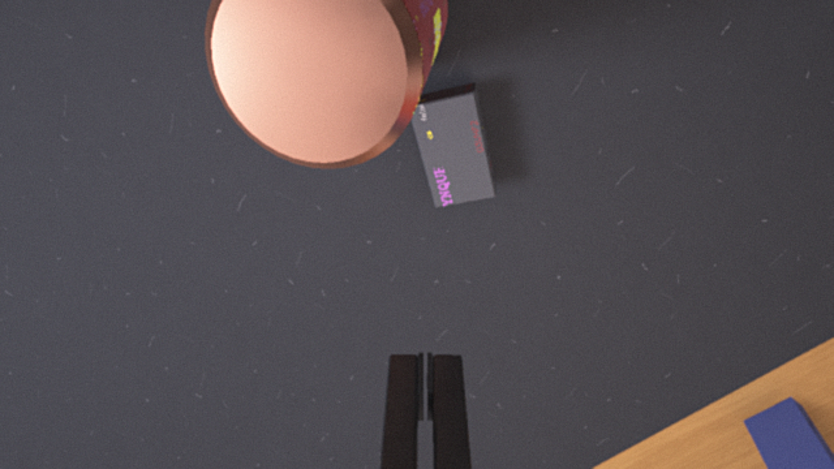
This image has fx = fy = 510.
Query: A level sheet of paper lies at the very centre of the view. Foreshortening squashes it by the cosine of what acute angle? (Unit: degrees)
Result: Approx. 33 deg.
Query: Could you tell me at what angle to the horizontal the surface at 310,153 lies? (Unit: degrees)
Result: Approx. 0 deg.
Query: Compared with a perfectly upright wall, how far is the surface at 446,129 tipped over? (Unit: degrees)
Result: Approx. 90 deg.
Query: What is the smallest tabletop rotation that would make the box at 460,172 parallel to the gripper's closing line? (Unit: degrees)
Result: Approx. 76 deg.
